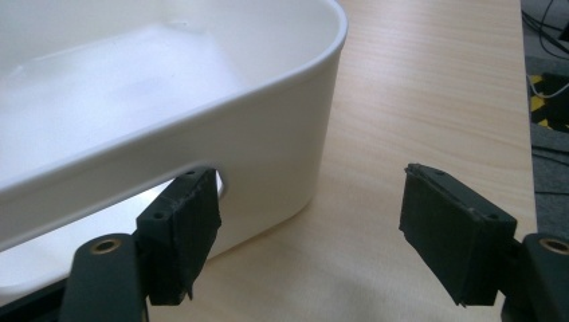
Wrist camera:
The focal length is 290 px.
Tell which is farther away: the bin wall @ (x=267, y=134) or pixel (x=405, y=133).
pixel (x=405, y=133)
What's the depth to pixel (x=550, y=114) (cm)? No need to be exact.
97
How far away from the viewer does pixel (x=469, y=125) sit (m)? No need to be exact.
0.20
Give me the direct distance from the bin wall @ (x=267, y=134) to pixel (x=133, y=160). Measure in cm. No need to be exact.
4
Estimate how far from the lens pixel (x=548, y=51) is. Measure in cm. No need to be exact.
112
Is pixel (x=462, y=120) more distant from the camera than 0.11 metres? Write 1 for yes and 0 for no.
1
